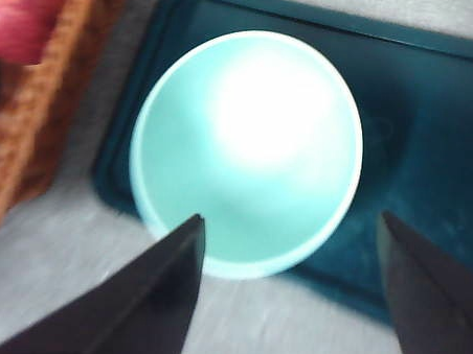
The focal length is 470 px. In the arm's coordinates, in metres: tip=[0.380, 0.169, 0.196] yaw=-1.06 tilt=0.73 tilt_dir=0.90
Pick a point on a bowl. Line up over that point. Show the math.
Bowl: pixel (246, 137)
Spot straight below the gripper: (377, 244)
Gap right in the image ≈ -0.076 m
Gap up in the image ≈ 0.064 m
Image right, in the arm's axes = (cos(yaw), sin(yaw)) = (cos(-1.06), sin(-1.06)) = (0.489, -0.872)
Image up, in the arm's axes = (-sin(yaw), cos(yaw)) = (0.872, 0.489)
Move = gap right × image right + gap up × image up = -0.076 × (0.489, -0.872) + 0.064 × (0.872, 0.489) = (0.019, 0.098) m
New position = tip + move = (0.380, 0.169) + (0.019, 0.098) = (0.399, 0.267) m
Distance to move = √(0.019² + 0.098²) = 0.100 m
Lined up before moving (within 0.02 m)? 0.100 ≥ 0.02, so no
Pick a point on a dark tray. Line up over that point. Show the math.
Dark tray: pixel (467, 119)
Spot straight below the gripper: (377, 244)
Gap right in the image ≈ 0.054 m
Gap up in the image ≈ 0.067 m
Image right, in the arm's axes = (cos(yaw), sin(yaw)) = (cos(-1.06), sin(-1.06)) = (0.489, -0.872)
Image up, in the arm's axes = (-sin(yaw), cos(yaw)) = (0.872, 0.489)
Move = gap right × image right + gap up × image up = 0.054 × (0.489, -0.872) + 0.067 × (0.872, 0.489) = (0.085, -0.014) m
New position = tip + move = (0.380, 0.169) + (0.085, -0.014) = (0.465, 0.155) m
Distance to move = √(0.085² + (-0.014)²) = 0.086 m
Lined up before moving (within 0.02 m)? 0.086 ≥ 0.02, so no
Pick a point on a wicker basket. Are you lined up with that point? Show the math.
Wicker basket: pixel (2, 161)
Spot straight below the gripper: (377, 244)
Gap right in the image ≈ -0.196 m
Gap up in the image ≈ 0.043 m
Image right, in the arm's axes = (cos(yaw), sin(yaw)) = (cos(-1.06), sin(-1.06)) = (0.489, -0.872)
Image up, in the arm's axes = (-sin(yaw), cos(yaw)) = (0.872, 0.489)
Move = gap right × image right + gap up × image up = -0.196 × (0.489, -0.872) + 0.043 × (0.872, 0.489) = (-0.058, 0.192) m
New position = tip + move = (0.380, 0.169) + (-0.058, 0.192) = (0.322, 0.361) m
Distance to move = √((-0.058)² + 0.192²) = 0.201 m
Lined up (within 0.02 m)? 0.201 ≥ 0.02, so no
